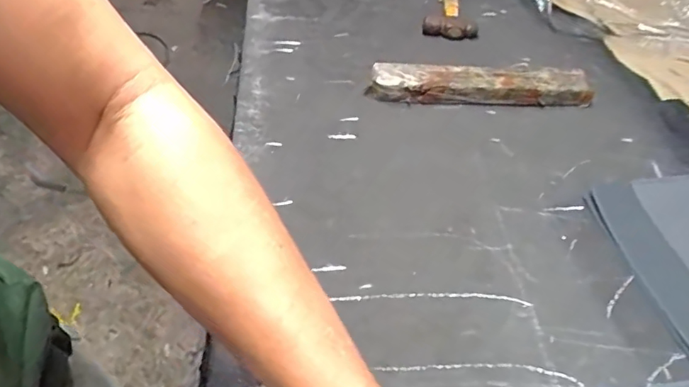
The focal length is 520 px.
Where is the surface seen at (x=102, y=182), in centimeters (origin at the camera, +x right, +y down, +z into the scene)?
(-12.8, -0.6, 27.8)

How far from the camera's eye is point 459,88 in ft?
2.02

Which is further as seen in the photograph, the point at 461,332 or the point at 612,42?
the point at 612,42

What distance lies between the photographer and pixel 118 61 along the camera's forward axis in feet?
0.84

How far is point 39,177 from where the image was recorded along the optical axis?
67.85 inches

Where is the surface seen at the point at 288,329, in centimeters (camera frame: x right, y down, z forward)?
(-2.7, 6.5, 24.9)

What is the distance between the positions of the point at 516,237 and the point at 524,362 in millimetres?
128

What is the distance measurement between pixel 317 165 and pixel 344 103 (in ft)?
0.35

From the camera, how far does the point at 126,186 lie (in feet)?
0.89

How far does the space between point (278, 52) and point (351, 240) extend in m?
0.32

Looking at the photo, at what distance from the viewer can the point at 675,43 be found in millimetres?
774

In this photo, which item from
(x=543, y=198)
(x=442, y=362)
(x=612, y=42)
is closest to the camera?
(x=442, y=362)

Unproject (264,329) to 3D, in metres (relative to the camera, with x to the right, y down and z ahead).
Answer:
(-0.038, 0.065, 0.248)

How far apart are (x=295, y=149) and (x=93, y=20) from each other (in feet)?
1.06

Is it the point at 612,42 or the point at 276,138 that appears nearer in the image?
the point at 276,138

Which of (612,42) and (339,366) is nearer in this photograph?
(339,366)

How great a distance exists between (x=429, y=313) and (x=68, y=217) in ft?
4.84

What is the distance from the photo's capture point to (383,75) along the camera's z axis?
62.1cm

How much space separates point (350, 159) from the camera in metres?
0.56

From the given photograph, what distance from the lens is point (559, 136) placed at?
1.974ft

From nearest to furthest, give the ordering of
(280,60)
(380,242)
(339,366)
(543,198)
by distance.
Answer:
1. (339,366)
2. (380,242)
3. (543,198)
4. (280,60)

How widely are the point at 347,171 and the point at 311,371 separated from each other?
0.32 metres

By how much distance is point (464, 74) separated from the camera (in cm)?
61.9
